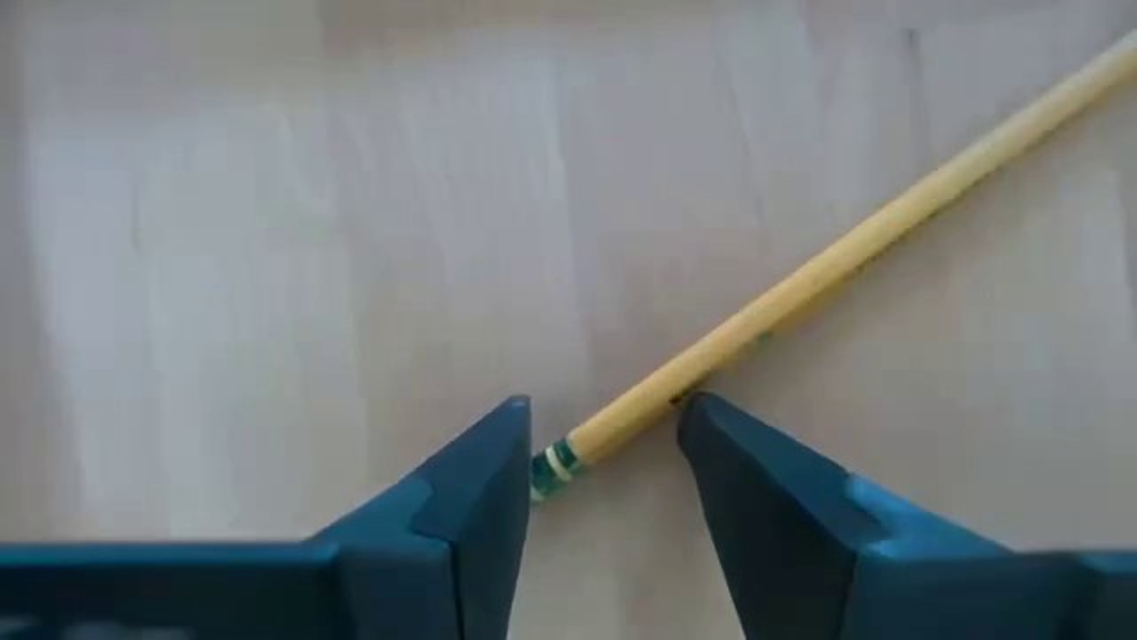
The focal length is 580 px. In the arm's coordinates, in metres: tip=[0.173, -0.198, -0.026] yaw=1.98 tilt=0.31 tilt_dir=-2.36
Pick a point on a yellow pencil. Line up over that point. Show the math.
Yellow pencil: at (835, 249)
Spot straight below the gripper: (621, 418)
Error right in the picture ≈ 0.033 m
Error up in the picture ≈ 0.030 m
Picture right, in the arm's axes = (cos(yaw), sin(yaw)) = (cos(1.98), sin(1.98)) = (-0.398, 0.917)
Picture up, in the arm's axes = (-sin(yaw), cos(yaw)) = (-0.917, -0.398)
Move = error right × picture right + error up × picture up = 0.033 × (-0.398, 0.917) + 0.030 × (-0.917, -0.398) = (-0.041, 0.018) m
Goal = tip + move = (0.173, -0.198) + (-0.041, 0.018) = (0.132, -0.180) m
Distance to move = √((-0.041)² + 0.018²) = 0.045 m
Lined up before moving (within 0.02 m)? 0.045 ≥ 0.02, so no
